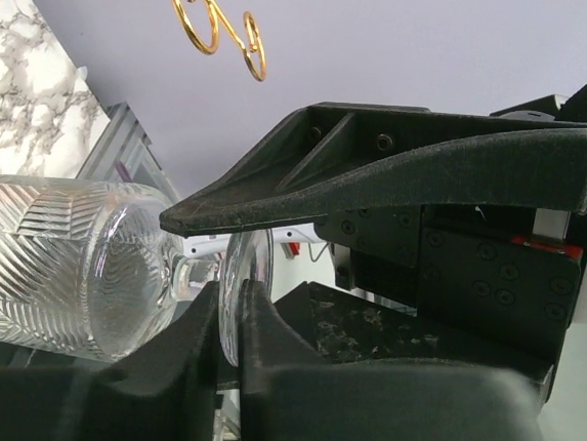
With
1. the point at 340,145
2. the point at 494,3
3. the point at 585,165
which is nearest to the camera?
the point at 585,165

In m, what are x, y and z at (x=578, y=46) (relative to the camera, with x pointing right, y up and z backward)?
(0.387, 0.237, -0.645)

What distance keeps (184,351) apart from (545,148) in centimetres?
10.7

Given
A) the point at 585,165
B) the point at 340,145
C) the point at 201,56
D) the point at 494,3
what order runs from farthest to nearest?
the point at 201,56 > the point at 494,3 > the point at 340,145 > the point at 585,165

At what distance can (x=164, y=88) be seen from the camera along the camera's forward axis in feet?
2.35

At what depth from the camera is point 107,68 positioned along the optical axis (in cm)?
69.3

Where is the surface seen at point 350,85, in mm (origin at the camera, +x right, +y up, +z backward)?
(86, 207, -699)

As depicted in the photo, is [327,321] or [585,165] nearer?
[585,165]

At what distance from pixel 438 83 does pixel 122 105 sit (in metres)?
0.51

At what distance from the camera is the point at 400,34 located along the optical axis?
2.106 feet

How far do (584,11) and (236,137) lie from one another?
522 mm

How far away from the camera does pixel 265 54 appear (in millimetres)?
669

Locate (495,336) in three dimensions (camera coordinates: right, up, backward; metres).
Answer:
(0.073, -0.043, -0.167)

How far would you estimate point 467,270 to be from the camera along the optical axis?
165mm

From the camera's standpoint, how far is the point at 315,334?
0.17m

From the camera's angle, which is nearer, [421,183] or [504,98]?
[421,183]

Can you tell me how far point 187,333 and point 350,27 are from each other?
0.63 metres

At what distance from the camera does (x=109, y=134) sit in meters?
0.68

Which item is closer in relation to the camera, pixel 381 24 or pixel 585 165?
pixel 585 165

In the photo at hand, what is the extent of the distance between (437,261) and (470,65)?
588mm

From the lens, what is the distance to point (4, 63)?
1.659ft

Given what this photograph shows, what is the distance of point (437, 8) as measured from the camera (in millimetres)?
616

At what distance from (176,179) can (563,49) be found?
0.66 meters
